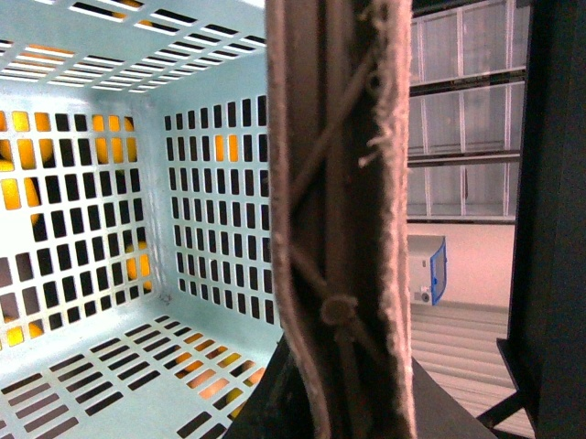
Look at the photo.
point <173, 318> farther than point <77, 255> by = 5.0 cm
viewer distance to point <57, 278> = 29.7 cm
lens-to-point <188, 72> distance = 27.5 cm
